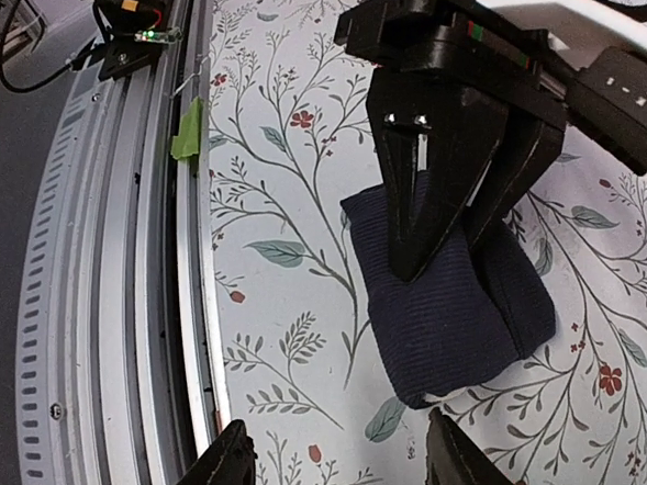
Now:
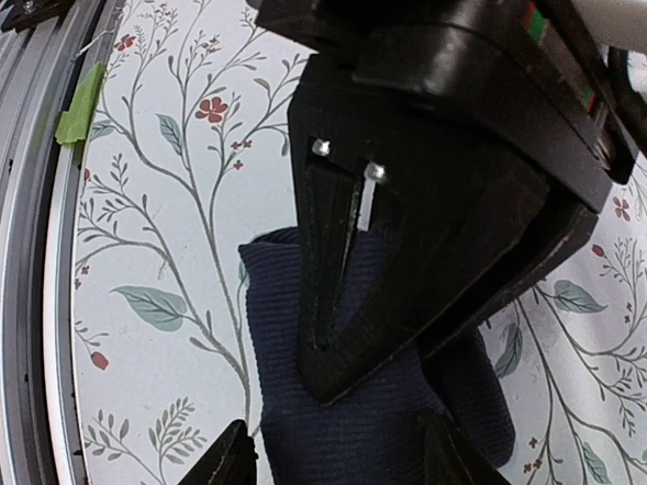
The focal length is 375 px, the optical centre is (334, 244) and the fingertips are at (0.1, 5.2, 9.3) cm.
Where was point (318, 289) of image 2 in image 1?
[398, 205]
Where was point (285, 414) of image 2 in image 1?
[383, 293]
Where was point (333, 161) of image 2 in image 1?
[397, 123]
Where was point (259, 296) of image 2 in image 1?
[359, 224]
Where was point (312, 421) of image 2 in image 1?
[402, 294]
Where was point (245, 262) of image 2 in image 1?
[346, 209]
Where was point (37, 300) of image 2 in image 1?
[172, 272]
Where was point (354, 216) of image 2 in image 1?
[415, 161]
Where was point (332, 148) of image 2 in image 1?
[395, 116]
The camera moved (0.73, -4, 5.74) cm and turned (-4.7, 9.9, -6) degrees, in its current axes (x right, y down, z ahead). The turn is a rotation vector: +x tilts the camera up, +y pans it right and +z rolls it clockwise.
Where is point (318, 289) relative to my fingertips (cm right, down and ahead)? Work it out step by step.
In image 1: (398, 205)
Lens distortion: small
Without the rotation = (398, 205) rotated by (4.7, -9.9, 6) degrees = (338, 178)
Shift in y = 178 - 289 = -111 px
Pixels from centre = 178 - 244 = -66 px
Depth = (focal length × move down - pixels from centre × move ahead) / shift = (375 × (-4) - (-66) × 5.74) / (-111) = (-1500 - (-378.84)) / (-111) = -1121.16 / (-111) = 10.1 cm
Right of the camera = (x - centre x) × depth / focal length = (318 - 334) × 10.1 / 375 = -0.4 cm
Down from the camera = (y - centre y) × depth / focal length = (289 - 244) × 10.1 / 375 = 1.2 cm
From the fingertips = (right, down, depth) - fingertips = (-0.4, 1.2, 10.1) - (0.1, 5.2, 9.3) = (-0.5, -4.0, 0.8) cm
Would closing now pinch that exact spot? no
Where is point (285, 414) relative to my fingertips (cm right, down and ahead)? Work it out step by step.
In image 1: (383, 293)
Lens distortion: too large to triangulate
Depth by eye ≈ 9.7 cm
Right of the camera ≈ -1.4 cm
Down from the camera ≈ 4.8 cm
From the fingertips = (right, down, depth) - fingertips = (-1.4, 4.8, 9.7) - (0.1, 5.2, 9.3) = (-1.5, -0.4, 0.4) cm
Would closing now pinch that exact spot? maybe
